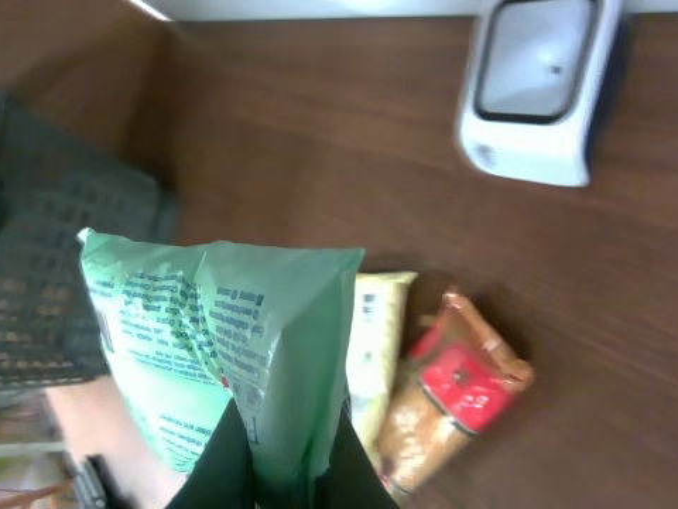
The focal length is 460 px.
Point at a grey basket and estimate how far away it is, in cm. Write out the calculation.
Position in the image: (16, 338)
Edges: (3, 389), (77, 140)
Size in pixels = √((77 - 3)² + (389 - 140)²) = 260 px
Real size ≈ 35.1 cm
Depth = focal length · real size / size in pixels = 460 · 35.1 / 260 = 62.1 cm
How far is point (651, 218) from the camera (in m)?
0.31
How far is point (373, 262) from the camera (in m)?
0.46
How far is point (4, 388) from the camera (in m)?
0.61
